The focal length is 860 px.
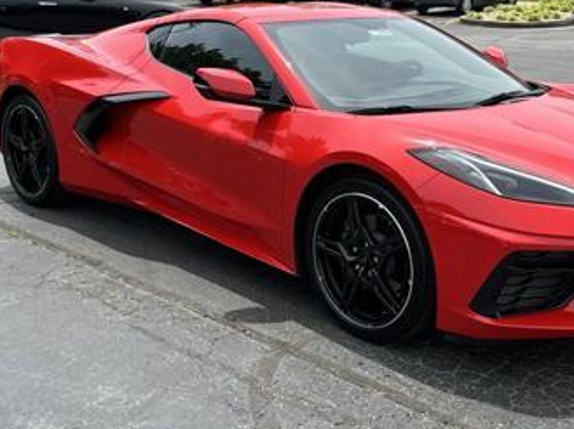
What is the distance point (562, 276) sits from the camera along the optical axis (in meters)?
3.07

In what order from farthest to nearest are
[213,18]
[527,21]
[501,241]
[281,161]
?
[527,21], [213,18], [281,161], [501,241]

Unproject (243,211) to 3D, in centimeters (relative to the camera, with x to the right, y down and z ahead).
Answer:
(-20, -1, 401)

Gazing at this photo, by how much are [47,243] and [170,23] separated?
1.41m

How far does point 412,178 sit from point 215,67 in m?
1.54

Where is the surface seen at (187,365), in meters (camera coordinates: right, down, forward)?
(-0.39, 0.59, 3.47)

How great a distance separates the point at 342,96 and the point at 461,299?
1144 mm

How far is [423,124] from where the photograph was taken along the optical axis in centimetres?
352

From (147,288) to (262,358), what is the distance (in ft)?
3.13

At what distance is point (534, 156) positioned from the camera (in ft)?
10.9

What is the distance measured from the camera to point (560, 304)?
3107mm

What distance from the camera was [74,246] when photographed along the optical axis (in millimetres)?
4841

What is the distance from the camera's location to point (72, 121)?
4.98 m

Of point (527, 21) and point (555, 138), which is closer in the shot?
point (555, 138)

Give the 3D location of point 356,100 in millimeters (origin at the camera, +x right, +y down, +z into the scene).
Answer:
(313, -513, 3817)

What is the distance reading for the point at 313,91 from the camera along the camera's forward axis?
3.85 m

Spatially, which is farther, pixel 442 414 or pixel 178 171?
pixel 178 171

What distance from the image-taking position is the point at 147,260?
15.1 feet

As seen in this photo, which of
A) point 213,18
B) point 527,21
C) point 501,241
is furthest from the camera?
point 527,21

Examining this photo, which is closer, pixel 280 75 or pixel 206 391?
pixel 206 391

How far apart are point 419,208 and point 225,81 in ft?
3.69

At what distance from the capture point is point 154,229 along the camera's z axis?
16.8ft

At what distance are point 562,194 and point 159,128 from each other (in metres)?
2.18
